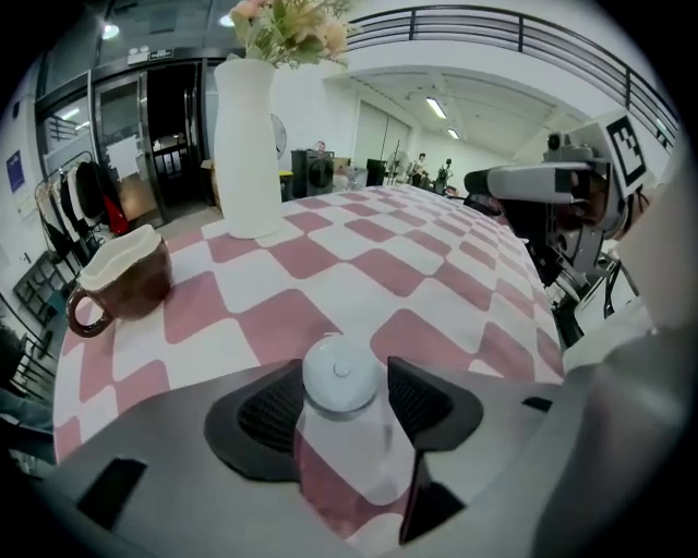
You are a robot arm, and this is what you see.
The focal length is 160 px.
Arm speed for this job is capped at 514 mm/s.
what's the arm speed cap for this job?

514 mm/s

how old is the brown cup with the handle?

Can't tell its age from a photo.

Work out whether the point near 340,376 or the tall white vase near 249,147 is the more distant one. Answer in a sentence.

Looking at the point near 340,376 and the tall white vase near 249,147, the one further back is the tall white vase.

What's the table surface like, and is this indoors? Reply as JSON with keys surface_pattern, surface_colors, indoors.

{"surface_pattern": "checkered", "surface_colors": ["pinkish red", "white"], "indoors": true}

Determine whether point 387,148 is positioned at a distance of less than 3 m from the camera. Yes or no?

no

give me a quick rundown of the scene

A gripper is holding a small pale round object above a table with a checkered covering. A brown cup and a vase of flowers stand on the table, and another robotic device is off to the right. Behind it is a large room with a clothes rack, a doorway and a railing higher up.

